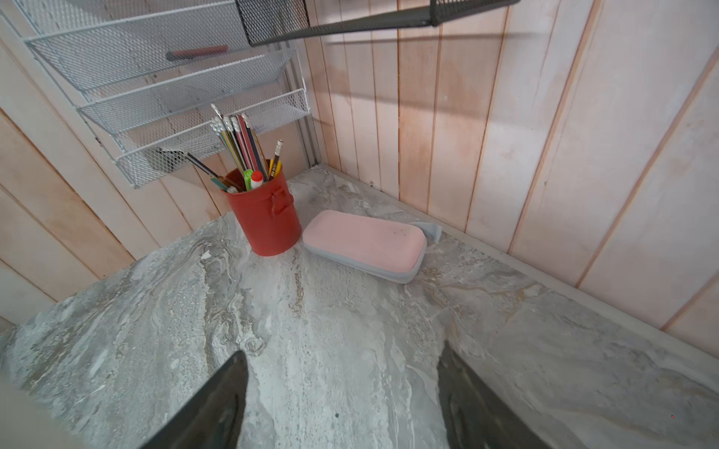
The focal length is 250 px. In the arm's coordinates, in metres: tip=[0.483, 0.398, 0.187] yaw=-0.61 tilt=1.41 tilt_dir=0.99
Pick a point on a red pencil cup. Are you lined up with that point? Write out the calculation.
Red pencil cup: pixel (264, 217)
Where the gripper would land, going straight down: below the image
Error right in the image ≈ -0.140 m
Error up in the image ≈ 0.254 m
Image right, in the arm's axes = (cos(yaw), sin(yaw)) = (cos(-0.61), sin(-0.61)) = (0.820, -0.573)
Image up, in the arm's axes = (-sin(yaw), cos(yaw)) = (0.573, 0.820)
Move = error right * image right + error up * image up = -0.140 * (0.820, -0.573) + 0.254 * (0.573, 0.820) = (0.031, 0.288) m
New position = tip + move = (0.483, 0.398) + (0.031, 0.288) = (0.514, 0.686) m
Distance to move = sqrt(0.031^2 + 0.288^2) = 0.290 m
Lined up (within 0.02 m)? 0.290 >= 0.02, so no
